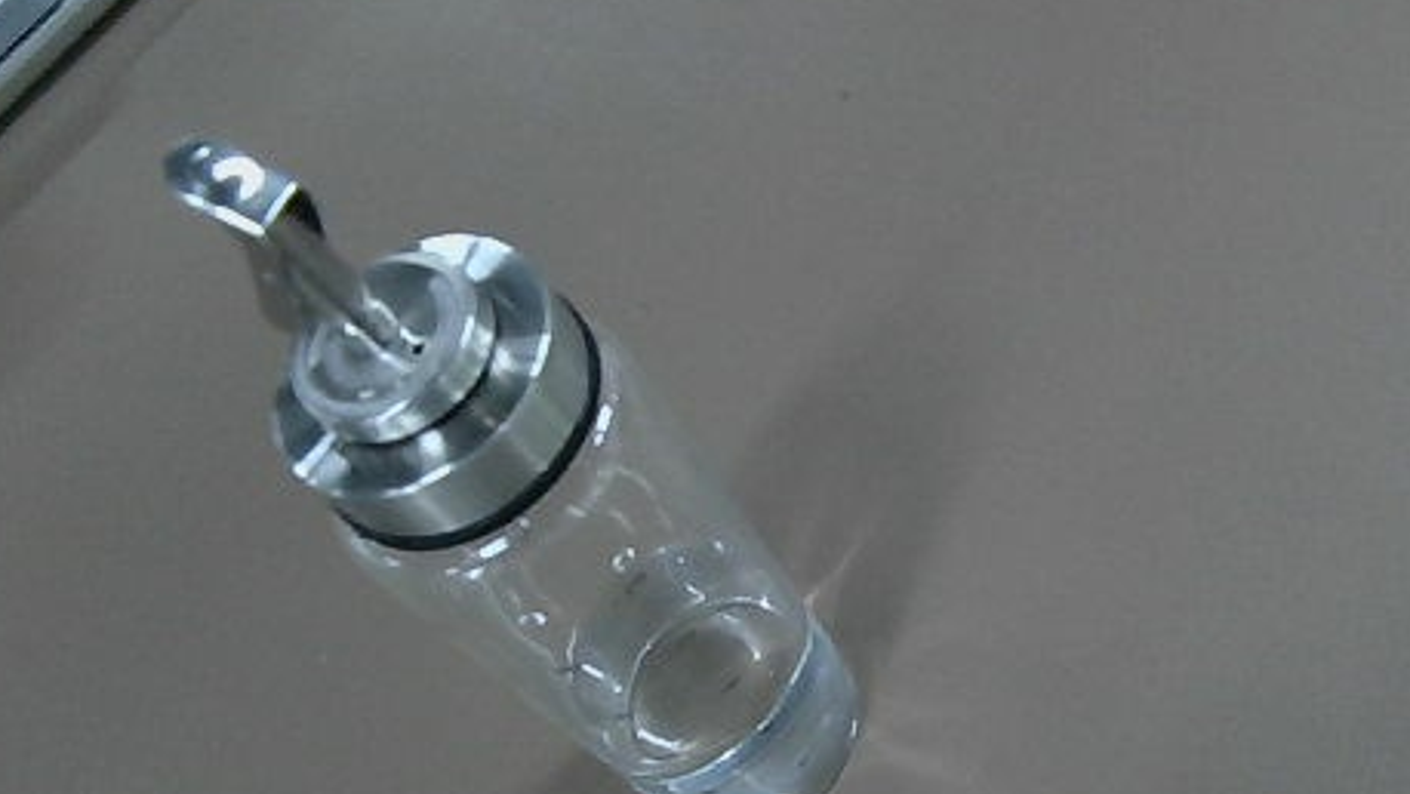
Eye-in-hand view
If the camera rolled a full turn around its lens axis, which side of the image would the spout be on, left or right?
left
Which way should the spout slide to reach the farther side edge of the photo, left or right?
right
